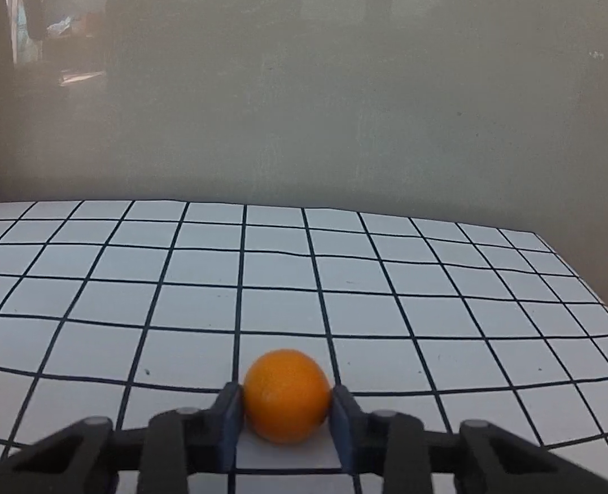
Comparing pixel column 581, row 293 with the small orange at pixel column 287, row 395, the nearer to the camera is the small orange at pixel column 287, row 395.
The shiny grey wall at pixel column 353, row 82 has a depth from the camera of 33.7 centimetres.
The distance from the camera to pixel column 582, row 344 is 22.9 centimetres.
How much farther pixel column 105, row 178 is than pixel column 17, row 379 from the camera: 20.1 centimetres.
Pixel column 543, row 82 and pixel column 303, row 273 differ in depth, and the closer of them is pixel column 303, row 273.
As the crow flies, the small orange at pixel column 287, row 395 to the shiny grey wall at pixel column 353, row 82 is 28.5 centimetres.
